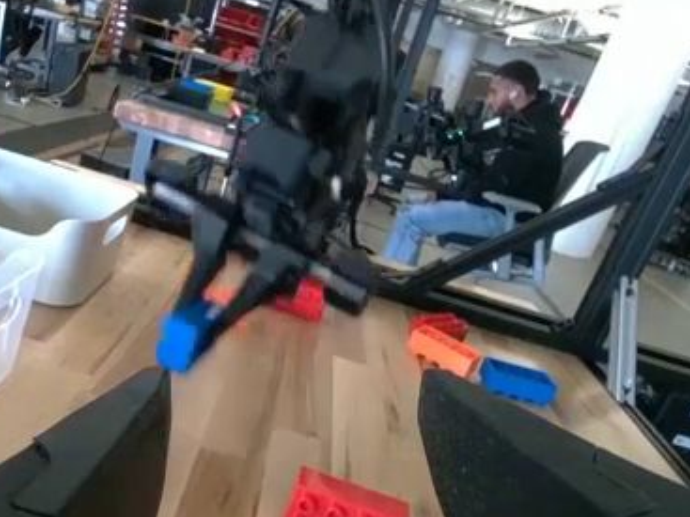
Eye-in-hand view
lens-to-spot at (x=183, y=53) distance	168.6 inches.
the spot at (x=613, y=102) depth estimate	165.4 inches.
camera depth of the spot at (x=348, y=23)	15.4 inches.
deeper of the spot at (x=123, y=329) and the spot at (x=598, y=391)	The spot at (x=598, y=391).
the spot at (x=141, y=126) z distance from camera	63.4 inches.
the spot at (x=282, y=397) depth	18.0 inches.
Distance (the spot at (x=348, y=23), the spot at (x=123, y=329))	11.1 inches.
